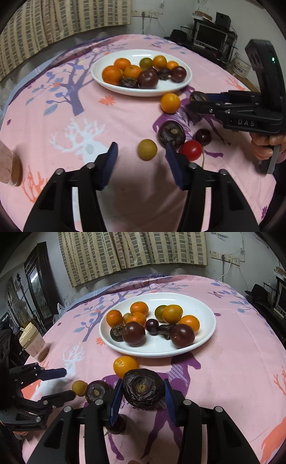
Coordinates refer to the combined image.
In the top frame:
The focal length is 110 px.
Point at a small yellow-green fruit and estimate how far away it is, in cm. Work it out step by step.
Location: (147, 149)
Edge pixels: (137, 150), (157, 150)
Apparent size = 157 - 137 = 20 px
Real size: about 2.6 cm
Distance from the camera = focal length * real size / apparent size = 110 * 2.6 / 20 = 14.3 cm
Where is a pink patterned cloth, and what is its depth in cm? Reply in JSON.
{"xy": [107, 125], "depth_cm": 17.2}
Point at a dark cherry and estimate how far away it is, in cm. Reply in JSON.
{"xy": [203, 137], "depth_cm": 14.3}
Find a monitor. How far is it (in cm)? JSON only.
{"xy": [211, 37], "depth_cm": 92.1}
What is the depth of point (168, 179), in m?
0.124
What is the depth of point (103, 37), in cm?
43.3
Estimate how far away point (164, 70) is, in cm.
23.5
